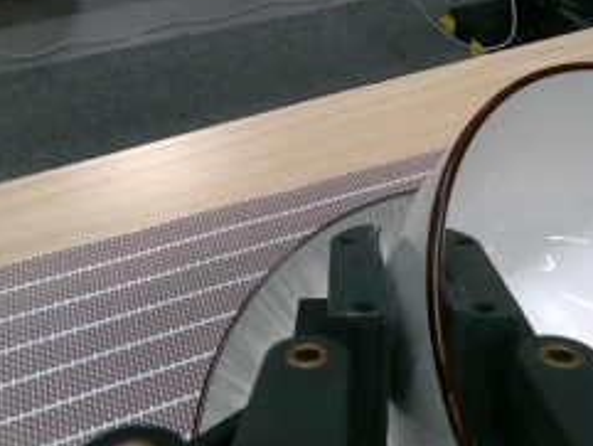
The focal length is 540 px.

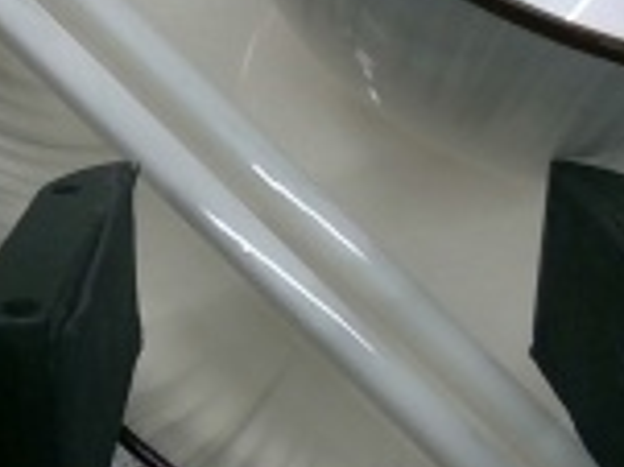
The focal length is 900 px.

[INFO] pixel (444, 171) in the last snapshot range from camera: 15cm
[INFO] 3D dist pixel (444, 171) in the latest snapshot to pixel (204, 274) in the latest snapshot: 5cm
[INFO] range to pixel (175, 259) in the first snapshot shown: 22cm
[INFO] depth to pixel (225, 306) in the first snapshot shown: 20cm
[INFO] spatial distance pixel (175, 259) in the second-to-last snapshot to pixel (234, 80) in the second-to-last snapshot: 117cm
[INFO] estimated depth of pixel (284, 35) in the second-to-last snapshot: 144cm
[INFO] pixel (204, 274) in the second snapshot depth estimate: 13cm
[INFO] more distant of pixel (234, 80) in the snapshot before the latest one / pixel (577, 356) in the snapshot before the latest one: Pixel (234, 80) in the snapshot before the latest one
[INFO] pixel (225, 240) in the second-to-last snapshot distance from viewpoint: 22cm
